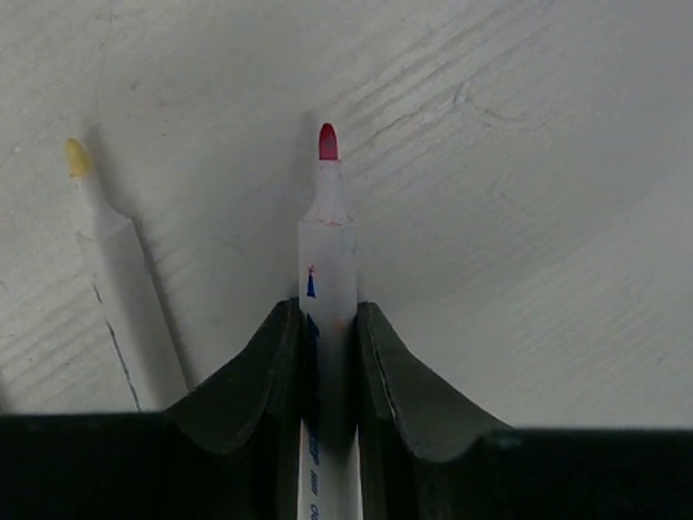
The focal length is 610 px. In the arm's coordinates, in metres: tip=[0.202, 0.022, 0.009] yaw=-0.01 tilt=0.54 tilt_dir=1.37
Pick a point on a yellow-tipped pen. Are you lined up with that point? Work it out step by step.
Yellow-tipped pen: at (79, 163)
Where the gripper would land: (329, 292)
Error right in the image ≈ -0.054 m
Error up in the image ≈ 0.033 m
Image right, in the arm's axes = (cos(yaw), sin(yaw)) = (cos(-0.01), sin(-0.01)) = (1.000, -0.010)
Image up, in the arm's axes = (-sin(yaw), cos(yaw)) = (0.010, 1.000)
Move = error right · image right + error up · image up = -0.054 · (1.000, -0.010) + 0.033 · (0.010, 1.000) = (-0.054, 0.034) m
New position = tip + move = (0.202, 0.022) + (-0.054, 0.034) = (0.148, 0.056) m
Length of the move = √((-0.054)² + 0.034²) = 0.064 m
Lined up (within 0.02 m)? 0.064 ≥ 0.02, so no
